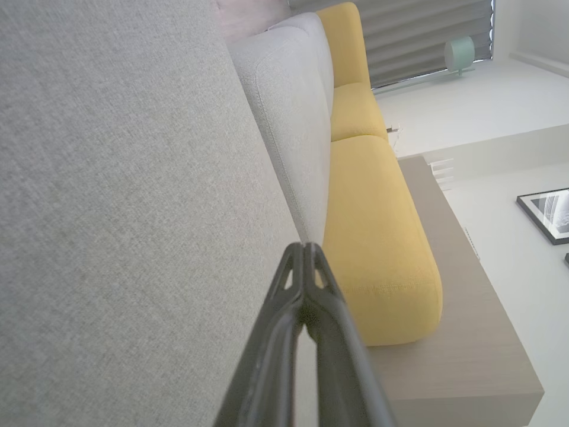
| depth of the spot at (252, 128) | 40 centimetres |
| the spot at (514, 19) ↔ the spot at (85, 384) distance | 447 centimetres |
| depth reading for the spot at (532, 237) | 143 centimetres |
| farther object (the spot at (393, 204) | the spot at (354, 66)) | The spot at (354, 66) |
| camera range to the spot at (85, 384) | 13 centimetres |
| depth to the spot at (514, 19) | 300 centimetres |
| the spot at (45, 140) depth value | 14 centimetres |
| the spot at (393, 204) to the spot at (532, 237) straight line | 100 centimetres |
